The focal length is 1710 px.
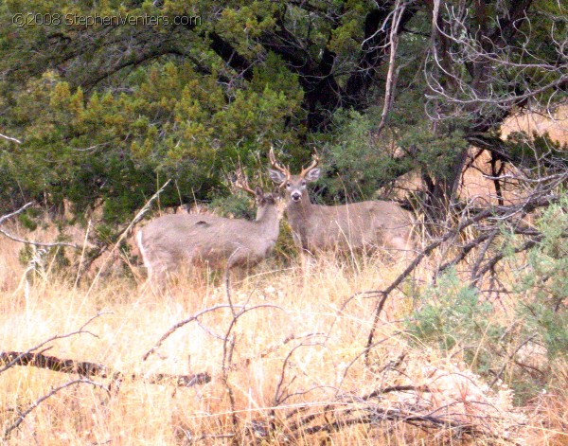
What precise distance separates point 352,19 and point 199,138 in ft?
8.27

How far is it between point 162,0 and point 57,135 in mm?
2092

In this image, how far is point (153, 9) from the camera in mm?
16766

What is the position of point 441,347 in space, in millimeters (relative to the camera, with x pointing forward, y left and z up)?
(8469, -779, -617)

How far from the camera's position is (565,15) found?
17.0 meters

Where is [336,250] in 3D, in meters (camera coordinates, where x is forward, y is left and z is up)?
(18.00, -0.55, -0.29)

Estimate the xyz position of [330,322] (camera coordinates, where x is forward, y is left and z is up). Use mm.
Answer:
(10453, -286, -606)

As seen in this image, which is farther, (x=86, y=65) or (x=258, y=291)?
(x=86, y=65)

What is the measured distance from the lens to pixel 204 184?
746 inches

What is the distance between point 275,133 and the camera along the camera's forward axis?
18.3m

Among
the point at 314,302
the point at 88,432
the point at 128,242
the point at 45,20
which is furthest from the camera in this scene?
the point at 128,242

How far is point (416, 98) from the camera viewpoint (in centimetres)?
2044

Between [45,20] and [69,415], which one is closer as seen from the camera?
[69,415]

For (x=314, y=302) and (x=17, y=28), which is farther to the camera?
(x=17, y=28)

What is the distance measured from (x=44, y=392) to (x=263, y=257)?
9474 millimetres

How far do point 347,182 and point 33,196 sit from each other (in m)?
3.76

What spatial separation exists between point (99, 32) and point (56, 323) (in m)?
6.88

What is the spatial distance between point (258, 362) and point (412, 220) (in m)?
8.55

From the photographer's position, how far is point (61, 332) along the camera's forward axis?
10875 millimetres

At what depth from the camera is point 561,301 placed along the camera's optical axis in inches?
328

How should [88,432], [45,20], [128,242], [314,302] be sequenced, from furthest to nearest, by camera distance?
[128,242], [45,20], [314,302], [88,432]

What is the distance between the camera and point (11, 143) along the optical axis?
54.6ft

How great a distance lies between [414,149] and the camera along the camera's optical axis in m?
20.1
